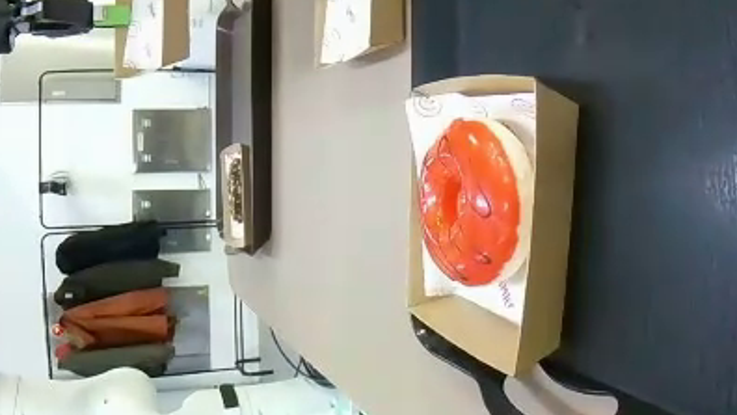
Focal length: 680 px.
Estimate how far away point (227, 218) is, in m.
1.029
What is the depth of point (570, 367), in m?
0.331
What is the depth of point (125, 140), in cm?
417.8
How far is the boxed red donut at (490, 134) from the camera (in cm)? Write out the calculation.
Real size ≈ 15.2 cm
Edge pixels: (492, 77), (492, 365)
Apparent size = 365 - 77 = 288 px
Distance = focal length * real size / apparent size = 680 * 15.2 / 288 = 35.9 cm
